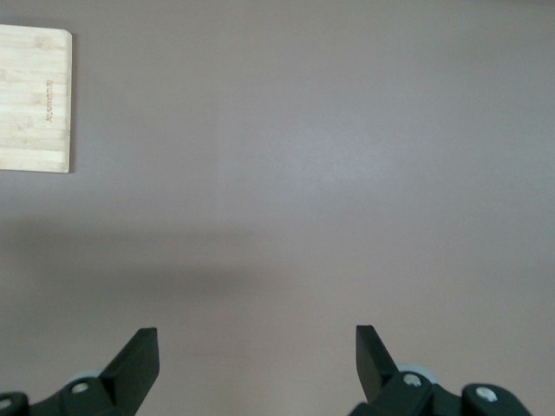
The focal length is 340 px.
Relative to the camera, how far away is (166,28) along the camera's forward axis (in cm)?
57.7

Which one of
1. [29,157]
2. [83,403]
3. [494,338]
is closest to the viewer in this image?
[83,403]

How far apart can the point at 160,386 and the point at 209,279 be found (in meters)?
0.221

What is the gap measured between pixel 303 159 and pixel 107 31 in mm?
405

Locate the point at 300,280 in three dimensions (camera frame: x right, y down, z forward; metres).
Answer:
(0.038, 0.129, 0.608)

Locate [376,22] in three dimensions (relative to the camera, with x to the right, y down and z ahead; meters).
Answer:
(0.171, -0.328, 0.585)

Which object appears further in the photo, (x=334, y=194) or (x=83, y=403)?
(x=334, y=194)

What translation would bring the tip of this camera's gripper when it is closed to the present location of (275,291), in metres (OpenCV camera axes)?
(0.003, 0.089, 0.445)

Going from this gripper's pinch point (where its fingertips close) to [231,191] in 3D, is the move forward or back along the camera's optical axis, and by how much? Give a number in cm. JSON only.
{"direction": "forward", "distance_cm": 43.3}

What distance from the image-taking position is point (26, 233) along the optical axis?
592 millimetres

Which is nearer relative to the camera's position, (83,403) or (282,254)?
(83,403)

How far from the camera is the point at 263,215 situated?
600 millimetres

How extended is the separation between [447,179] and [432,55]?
222 mm

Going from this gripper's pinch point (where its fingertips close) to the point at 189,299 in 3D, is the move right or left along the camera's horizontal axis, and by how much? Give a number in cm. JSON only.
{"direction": "left", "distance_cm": 15.2}

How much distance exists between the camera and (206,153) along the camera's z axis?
0.591 metres

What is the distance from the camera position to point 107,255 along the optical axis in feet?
1.963

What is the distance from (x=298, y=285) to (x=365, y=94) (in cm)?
36.2

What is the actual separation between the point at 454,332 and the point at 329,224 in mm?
311

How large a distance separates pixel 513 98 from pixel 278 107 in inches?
16.63

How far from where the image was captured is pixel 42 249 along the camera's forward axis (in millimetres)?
595

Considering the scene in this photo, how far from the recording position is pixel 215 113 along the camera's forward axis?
58.8cm

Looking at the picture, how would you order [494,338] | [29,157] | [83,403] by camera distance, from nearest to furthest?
[83,403] → [29,157] → [494,338]

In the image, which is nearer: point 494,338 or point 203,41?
point 203,41

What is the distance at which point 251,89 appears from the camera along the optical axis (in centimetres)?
58.7

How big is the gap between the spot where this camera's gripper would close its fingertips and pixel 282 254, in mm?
442

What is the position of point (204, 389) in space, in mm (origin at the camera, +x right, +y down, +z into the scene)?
(-140, 334, 617)

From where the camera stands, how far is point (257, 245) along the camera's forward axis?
23.74 inches
